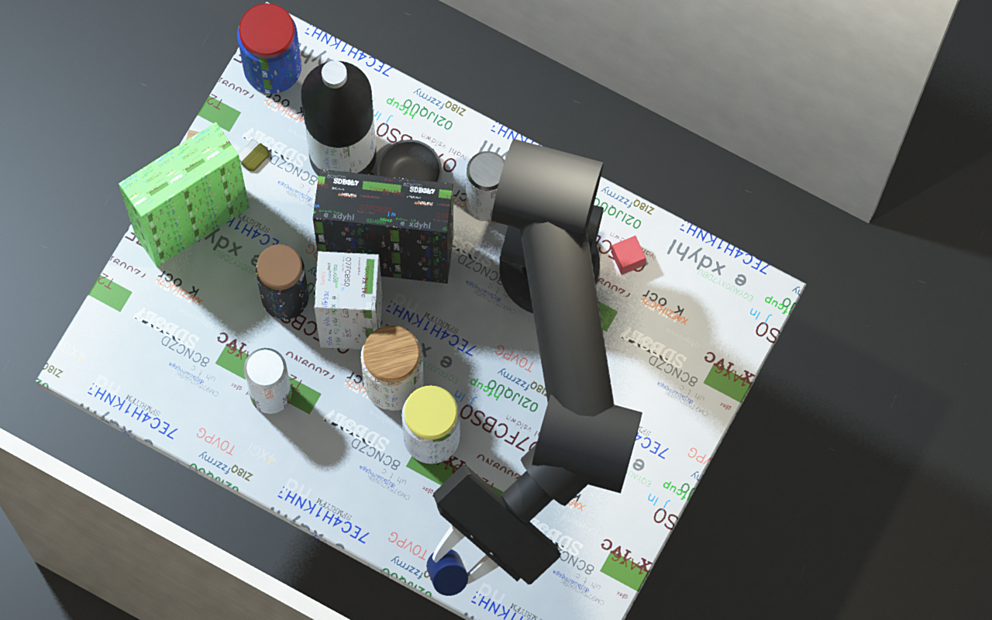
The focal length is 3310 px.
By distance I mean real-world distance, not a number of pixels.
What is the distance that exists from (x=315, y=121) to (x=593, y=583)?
0.676 m

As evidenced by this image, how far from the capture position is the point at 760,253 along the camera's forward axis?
491.7 cm

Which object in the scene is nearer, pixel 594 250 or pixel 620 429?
pixel 620 429

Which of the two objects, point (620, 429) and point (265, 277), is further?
point (265, 277)

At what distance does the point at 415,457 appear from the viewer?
4.191 m

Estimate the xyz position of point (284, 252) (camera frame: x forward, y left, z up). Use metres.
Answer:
(4.122, 0.264, 0.072)

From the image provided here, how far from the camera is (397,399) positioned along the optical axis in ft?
13.647

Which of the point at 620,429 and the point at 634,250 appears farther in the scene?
the point at 634,250

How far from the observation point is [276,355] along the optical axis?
409.8cm

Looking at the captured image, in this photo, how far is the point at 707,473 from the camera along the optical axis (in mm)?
4825

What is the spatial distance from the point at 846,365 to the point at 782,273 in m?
0.628

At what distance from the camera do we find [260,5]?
4.215m

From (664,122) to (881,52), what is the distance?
0.699m

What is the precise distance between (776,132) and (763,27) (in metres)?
0.361

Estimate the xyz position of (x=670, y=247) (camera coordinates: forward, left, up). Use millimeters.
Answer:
(4282, -226, 81)

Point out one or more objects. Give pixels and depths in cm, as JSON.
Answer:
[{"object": "can", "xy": [267, 380], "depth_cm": 408.9}, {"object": "bottle", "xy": [339, 118], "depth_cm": 406.6}]

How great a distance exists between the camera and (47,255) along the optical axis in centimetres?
490.5

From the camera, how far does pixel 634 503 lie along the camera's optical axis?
4189 millimetres
